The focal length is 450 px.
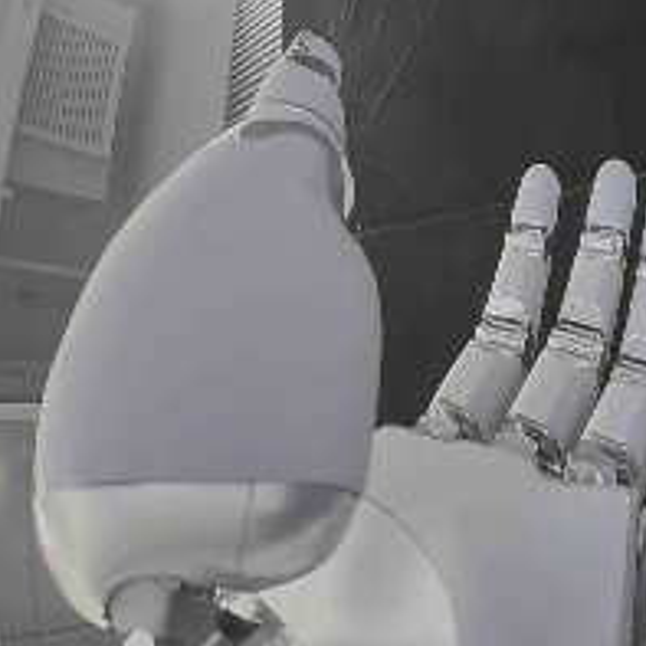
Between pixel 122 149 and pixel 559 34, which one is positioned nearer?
pixel 559 34

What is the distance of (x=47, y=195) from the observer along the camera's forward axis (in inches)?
55.81

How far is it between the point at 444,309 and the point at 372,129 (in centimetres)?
37.6

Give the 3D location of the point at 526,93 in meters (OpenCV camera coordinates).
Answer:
(0.391, -0.346, 0.744)

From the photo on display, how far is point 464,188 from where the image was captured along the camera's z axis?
855 millimetres

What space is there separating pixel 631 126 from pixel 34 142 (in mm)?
1775

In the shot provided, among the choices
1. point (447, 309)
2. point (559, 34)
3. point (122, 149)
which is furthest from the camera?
point (122, 149)

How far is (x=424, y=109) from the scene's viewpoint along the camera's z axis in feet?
2.920

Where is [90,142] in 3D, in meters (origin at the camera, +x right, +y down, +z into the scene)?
(-0.905, -0.498, 1.538)

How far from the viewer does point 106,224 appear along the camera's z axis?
1.594 m

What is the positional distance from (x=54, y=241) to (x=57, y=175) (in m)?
0.194

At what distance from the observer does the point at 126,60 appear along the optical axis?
1.673 meters

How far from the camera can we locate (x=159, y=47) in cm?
176.3

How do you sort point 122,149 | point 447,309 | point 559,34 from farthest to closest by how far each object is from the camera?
point 122,149
point 447,309
point 559,34

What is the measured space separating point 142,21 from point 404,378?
171.6 centimetres

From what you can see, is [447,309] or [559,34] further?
[447,309]

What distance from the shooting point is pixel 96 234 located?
1.554 metres

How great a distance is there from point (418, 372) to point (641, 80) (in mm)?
658

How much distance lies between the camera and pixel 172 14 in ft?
5.705

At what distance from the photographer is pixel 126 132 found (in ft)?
5.501

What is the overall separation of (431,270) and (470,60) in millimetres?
367

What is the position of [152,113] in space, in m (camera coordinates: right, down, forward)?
(-0.741, -0.669, 1.734)
